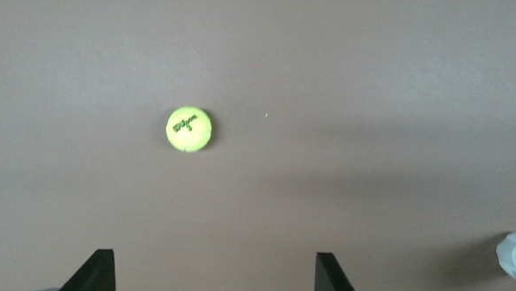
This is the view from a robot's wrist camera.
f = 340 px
[request] What is the full left/right, up/down, forward/back move of the jaws toward the ball at (187, 128)?
[reply] left by 6.2 cm, up by 5.3 cm, forward by 34.3 cm
